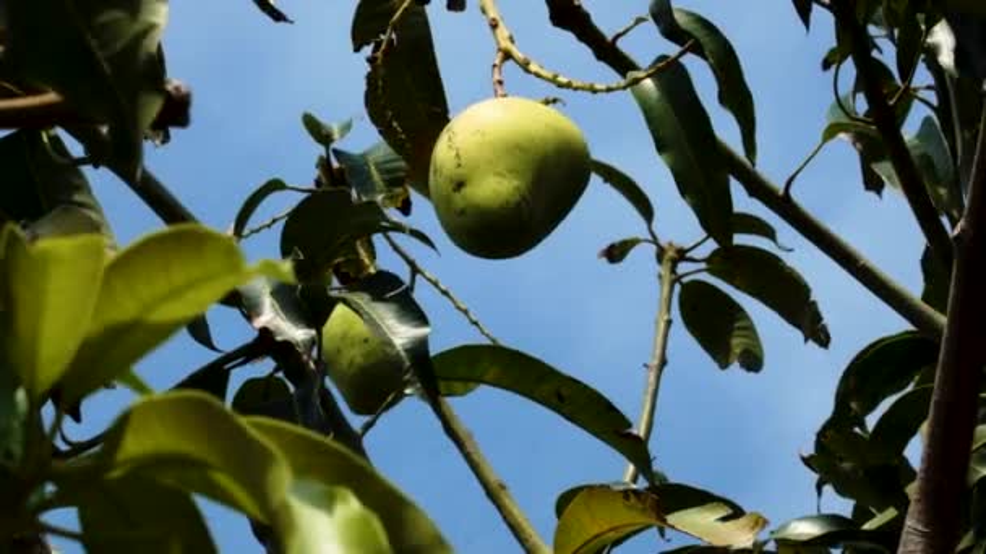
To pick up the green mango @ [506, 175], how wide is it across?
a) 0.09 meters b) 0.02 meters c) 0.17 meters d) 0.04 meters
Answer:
a) 0.09 meters
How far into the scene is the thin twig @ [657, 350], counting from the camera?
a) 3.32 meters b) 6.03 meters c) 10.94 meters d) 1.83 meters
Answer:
d) 1.83 meters
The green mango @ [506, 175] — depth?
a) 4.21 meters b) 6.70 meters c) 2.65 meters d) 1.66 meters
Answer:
d) 1.66 meters
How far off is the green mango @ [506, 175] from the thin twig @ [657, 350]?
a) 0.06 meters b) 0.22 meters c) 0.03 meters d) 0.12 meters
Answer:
b) 0.22 meters
